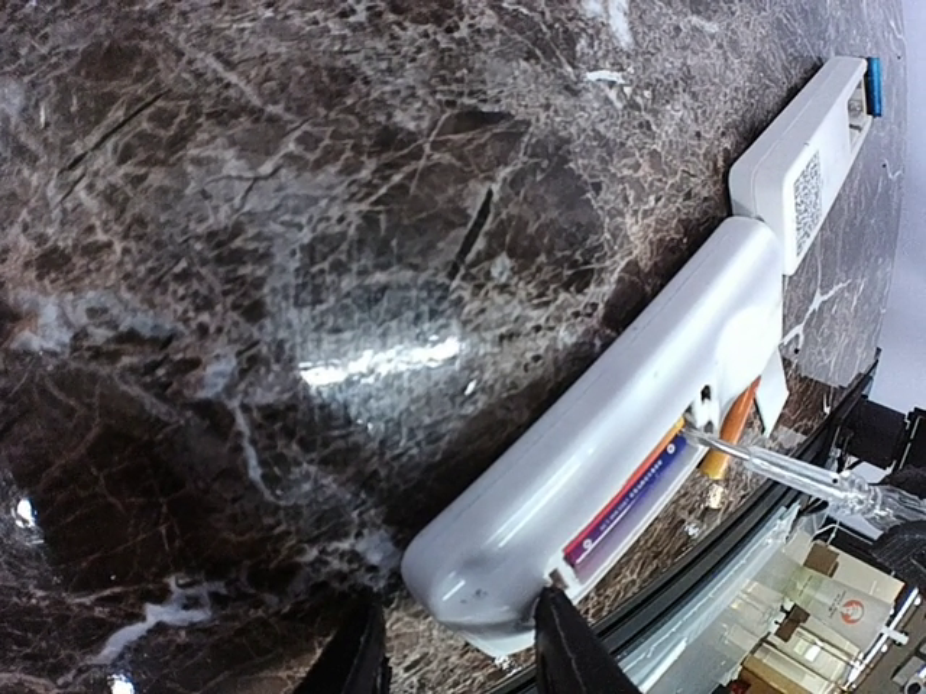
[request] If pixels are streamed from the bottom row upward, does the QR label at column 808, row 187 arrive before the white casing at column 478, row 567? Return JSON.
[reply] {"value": "no"}
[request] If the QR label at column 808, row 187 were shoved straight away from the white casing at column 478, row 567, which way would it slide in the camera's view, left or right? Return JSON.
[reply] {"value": "right"}
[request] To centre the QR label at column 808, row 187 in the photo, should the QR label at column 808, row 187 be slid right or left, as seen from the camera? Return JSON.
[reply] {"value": "left"}
